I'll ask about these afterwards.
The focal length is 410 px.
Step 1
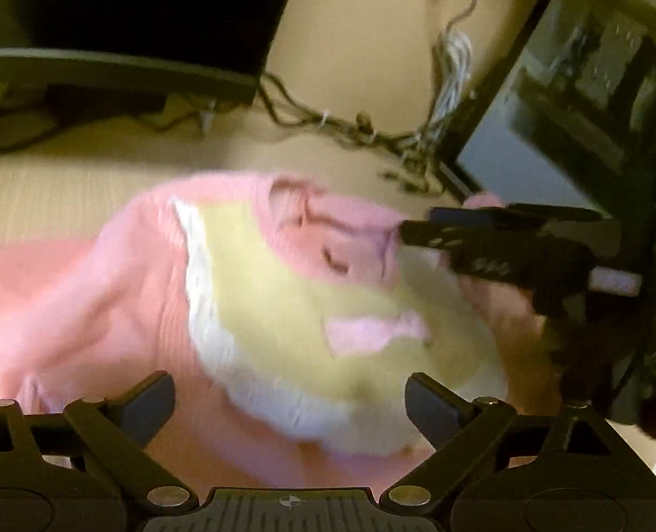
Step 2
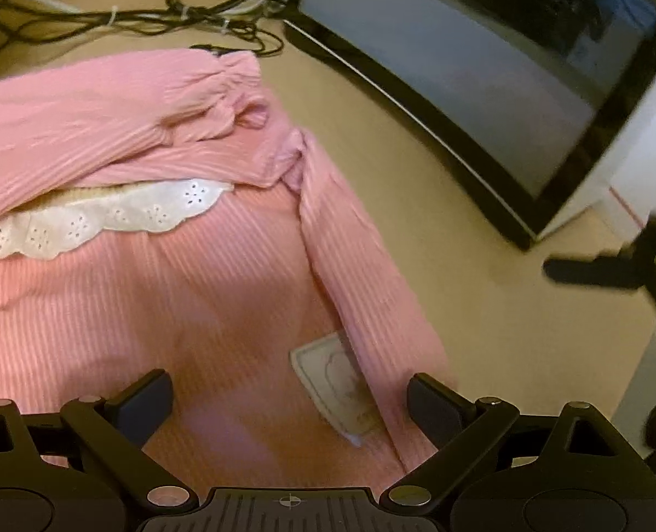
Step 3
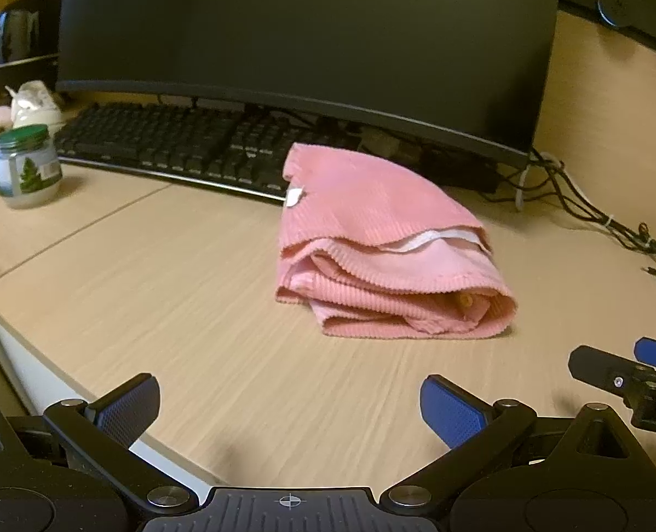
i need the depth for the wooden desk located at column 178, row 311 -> The depth is 10.3 inches.
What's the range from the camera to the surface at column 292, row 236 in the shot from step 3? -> Depth: 10.2 inches.
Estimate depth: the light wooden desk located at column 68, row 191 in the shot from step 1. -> 8.7 inches, roughly.
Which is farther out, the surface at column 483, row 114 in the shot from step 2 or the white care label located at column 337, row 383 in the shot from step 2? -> The surface at column 483, row 114 in the shot from step 2 is further away.
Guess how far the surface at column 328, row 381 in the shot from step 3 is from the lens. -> The surface at column 328, row 381 in the shot from step 3 sits about 9.2 inches away.
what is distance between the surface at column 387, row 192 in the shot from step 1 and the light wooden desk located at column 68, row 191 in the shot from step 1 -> Roughly 12.6 inches.
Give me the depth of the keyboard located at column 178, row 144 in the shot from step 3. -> About 16.3 inches.
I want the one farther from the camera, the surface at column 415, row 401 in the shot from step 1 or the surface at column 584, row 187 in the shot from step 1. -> It would be the surface at column 584, row 187 in the shot from step 1.
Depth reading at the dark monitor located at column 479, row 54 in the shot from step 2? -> That's 11.0 inches.
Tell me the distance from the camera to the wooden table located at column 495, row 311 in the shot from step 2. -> Estimated at 9.9 inches.
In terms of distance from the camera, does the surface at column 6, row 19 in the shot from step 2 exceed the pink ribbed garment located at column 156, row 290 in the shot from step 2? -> yes
